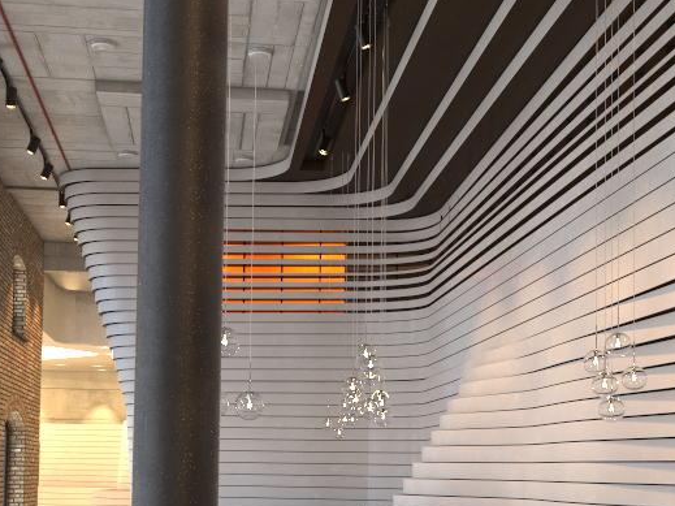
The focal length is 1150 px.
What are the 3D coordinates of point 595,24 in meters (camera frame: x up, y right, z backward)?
(1.94, 2.21, -10.26)

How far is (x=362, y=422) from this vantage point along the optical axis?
17.2 meters

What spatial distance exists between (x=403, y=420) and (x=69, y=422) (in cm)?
2300

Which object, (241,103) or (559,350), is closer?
(559,350)

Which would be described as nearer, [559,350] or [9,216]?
[559,350]

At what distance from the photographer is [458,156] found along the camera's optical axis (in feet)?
47.5

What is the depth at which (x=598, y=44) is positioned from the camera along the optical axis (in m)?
10.3

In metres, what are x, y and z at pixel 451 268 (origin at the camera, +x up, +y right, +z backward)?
(-0.22, 1.52, -15.35)

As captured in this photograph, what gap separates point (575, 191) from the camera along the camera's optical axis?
10.4 metres

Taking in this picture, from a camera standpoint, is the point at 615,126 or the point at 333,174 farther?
the point at 333,174

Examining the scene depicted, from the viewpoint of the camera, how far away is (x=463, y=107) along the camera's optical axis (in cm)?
1317

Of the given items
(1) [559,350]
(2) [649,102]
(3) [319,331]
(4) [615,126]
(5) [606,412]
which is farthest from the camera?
(3) [319,331]

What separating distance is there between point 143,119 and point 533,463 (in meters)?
7.10

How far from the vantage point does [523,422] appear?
449 inches

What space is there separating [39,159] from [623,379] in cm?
1207

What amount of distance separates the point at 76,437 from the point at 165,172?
31.9 meters

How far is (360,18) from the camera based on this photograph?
1205 centimetres

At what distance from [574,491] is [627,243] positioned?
2345 mm

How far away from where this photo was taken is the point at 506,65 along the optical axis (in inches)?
467

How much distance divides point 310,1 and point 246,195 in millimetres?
6773

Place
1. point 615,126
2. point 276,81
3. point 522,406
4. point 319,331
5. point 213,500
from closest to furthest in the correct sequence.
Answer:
point 213,500
point 615,126
point 522,406
point 276,81
point 319,331

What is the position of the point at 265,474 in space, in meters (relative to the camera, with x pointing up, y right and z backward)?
(-3.38, -1.10, -17.33)

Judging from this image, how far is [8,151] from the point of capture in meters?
17.2
